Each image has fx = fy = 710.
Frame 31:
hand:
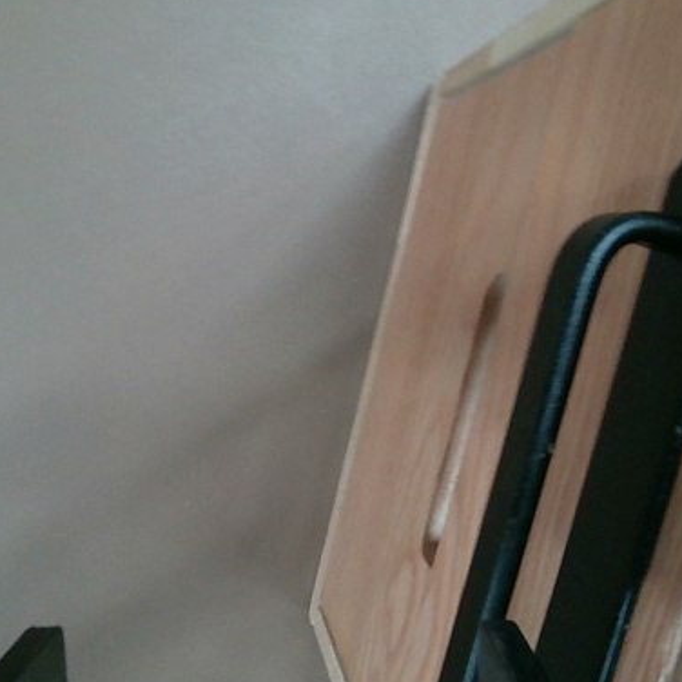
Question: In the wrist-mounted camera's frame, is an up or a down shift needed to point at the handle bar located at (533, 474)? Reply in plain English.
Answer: The answer is up.

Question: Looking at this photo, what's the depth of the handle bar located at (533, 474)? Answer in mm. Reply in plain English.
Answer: Depth: 161 mm.

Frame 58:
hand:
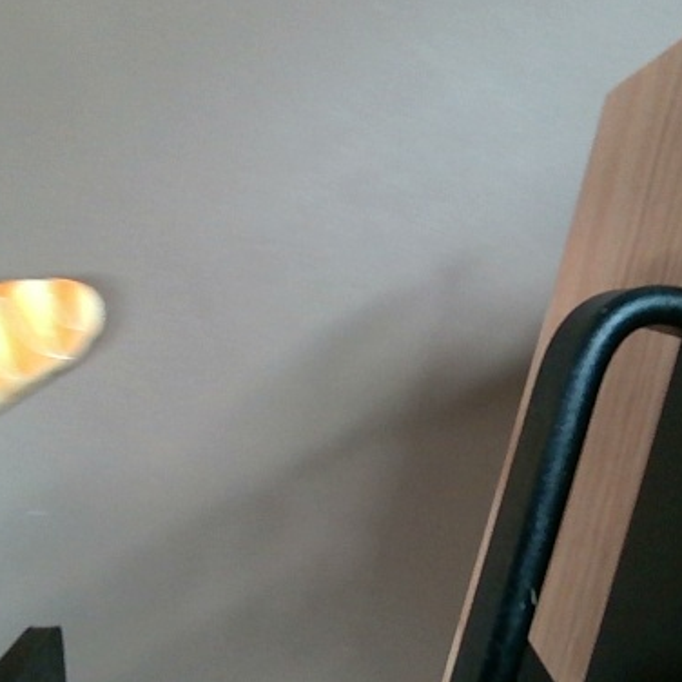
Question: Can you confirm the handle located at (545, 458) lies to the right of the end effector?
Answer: Yep.

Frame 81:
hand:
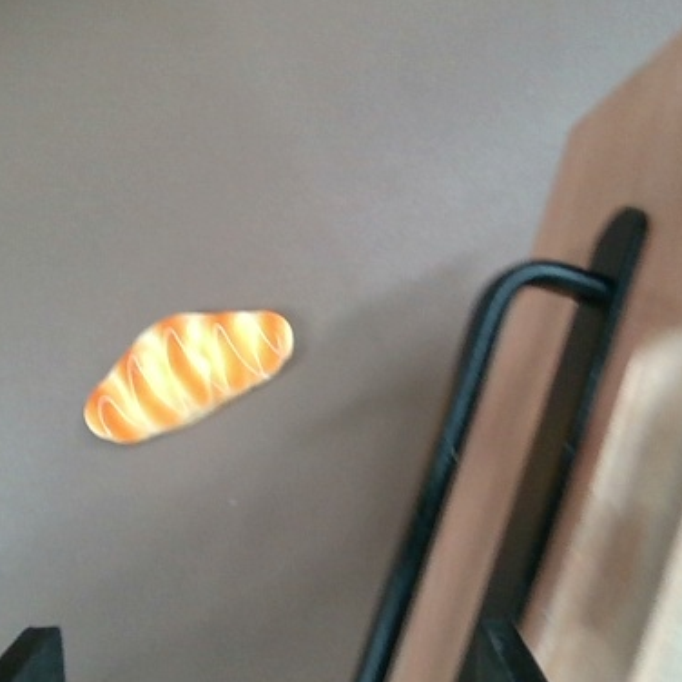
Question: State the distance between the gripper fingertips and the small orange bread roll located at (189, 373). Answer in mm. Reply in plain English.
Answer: Distance is 263 mm.

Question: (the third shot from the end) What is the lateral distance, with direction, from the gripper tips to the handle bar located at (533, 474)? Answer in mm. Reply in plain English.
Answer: Best guess: 62 mm right.

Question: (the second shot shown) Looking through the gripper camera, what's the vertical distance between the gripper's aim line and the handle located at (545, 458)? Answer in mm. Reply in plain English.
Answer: Approximately 46 mm up.

